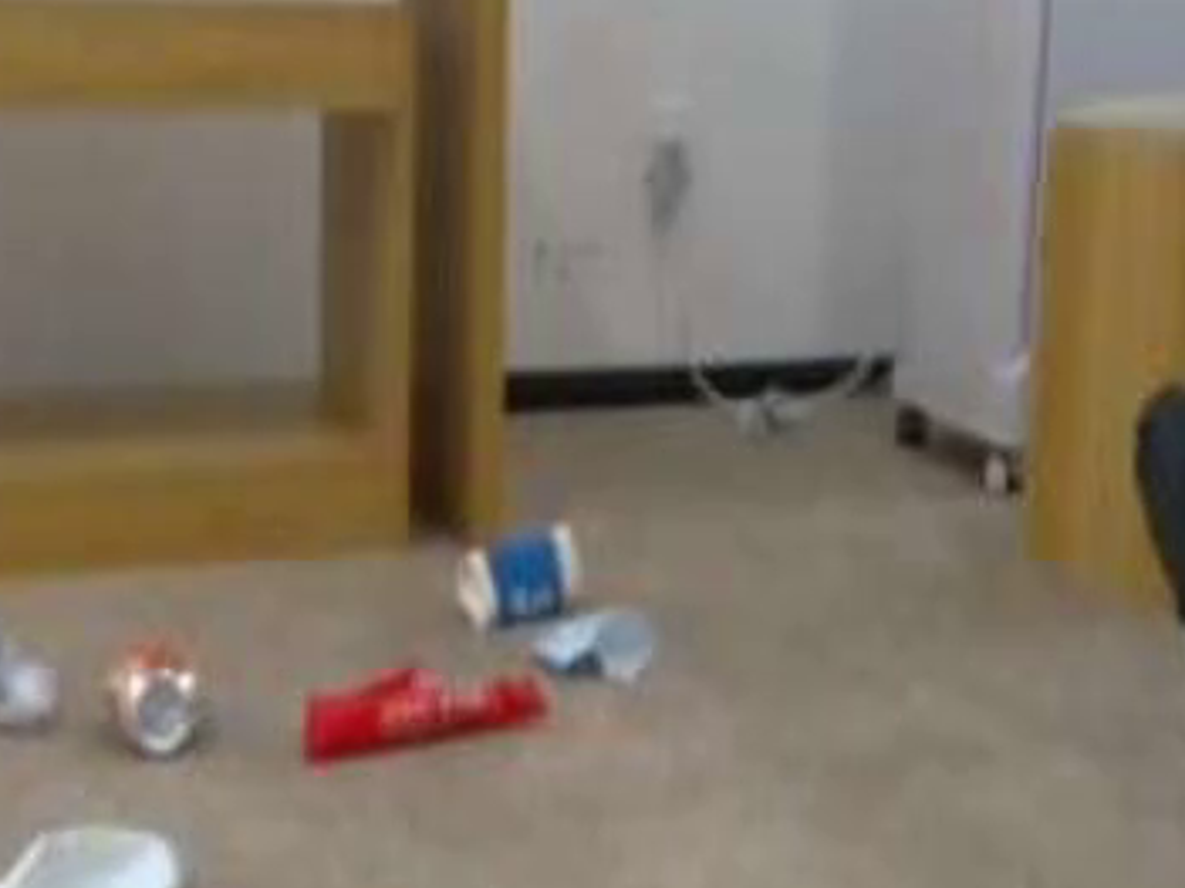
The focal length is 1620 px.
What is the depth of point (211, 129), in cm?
233.6
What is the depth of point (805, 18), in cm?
259.4
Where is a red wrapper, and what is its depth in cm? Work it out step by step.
Location: (393, 710)
Edge pixels: (303, 727), (542, 682)
Size in pixels = √((542 − 303)² + (727 − 682)²) = 243 px
True size ≈ 21.8 cm
Depth = focal length × true size ÷ size in pixels = 1620 × 21.8 ÷ 243 = 145.3 cm
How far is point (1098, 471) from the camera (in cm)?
183.0
